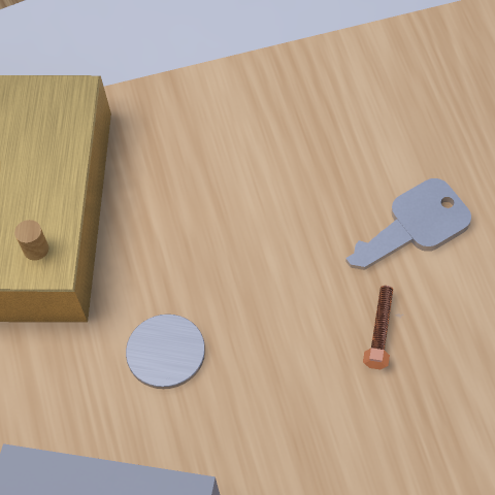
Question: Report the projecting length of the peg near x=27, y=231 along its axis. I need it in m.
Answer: 0.01 m

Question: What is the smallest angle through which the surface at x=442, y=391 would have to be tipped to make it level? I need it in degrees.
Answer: 0 degrees

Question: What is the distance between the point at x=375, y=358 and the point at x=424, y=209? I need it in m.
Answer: 0.05 m

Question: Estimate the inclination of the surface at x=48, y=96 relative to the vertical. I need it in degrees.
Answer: 90 degrees

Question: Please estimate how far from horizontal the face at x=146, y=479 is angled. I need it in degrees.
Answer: 0 degrees

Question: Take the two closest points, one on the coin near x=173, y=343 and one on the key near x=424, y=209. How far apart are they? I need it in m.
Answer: 0.05 m

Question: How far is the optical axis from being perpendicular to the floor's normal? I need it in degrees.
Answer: 61 degrees

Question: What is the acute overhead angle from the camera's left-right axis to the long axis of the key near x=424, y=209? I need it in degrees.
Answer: 32 degrees

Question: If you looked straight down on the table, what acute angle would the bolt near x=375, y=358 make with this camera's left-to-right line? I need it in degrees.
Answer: 79 degrees

